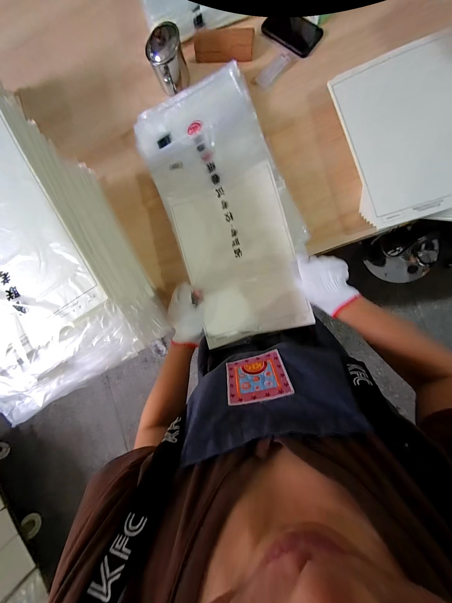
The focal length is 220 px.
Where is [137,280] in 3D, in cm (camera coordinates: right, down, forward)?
(-20.2, -4.7, 50.2)

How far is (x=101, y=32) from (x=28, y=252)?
0.77 meters

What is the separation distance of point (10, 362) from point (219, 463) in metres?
0.36

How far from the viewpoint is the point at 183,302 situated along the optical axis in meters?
0.47

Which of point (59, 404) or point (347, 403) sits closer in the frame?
point (347, 403)

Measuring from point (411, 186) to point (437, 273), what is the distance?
97.1 centimetres

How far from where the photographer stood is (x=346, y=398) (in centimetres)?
24.1

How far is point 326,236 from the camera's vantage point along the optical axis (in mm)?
546

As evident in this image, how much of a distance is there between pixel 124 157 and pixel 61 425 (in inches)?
74.42

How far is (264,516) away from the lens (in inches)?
6.59

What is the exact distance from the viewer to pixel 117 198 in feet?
2.07

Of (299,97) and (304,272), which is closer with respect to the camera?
(304,272)

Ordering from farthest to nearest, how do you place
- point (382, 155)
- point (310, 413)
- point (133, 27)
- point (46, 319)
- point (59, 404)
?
point (59, 404)
point (133, 27)
point (382, 155)
point (46, 319)
point (310, 413)

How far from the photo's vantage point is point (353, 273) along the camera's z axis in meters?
1.34

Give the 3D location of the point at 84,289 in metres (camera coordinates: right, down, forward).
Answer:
(-0.211, -0.019, 0.328)

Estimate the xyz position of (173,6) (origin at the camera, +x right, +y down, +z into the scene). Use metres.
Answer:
(-0.132, -0.742, 0.554)

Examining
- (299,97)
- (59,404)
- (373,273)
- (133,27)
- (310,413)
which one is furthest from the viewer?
(59,404)

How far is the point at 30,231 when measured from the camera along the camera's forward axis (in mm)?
338

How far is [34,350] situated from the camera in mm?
340

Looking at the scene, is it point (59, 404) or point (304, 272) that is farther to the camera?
point (59, 404)

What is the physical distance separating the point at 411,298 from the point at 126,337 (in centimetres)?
151.5

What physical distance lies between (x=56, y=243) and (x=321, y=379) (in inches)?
16.59

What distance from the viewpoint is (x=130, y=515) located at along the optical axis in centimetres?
19.1
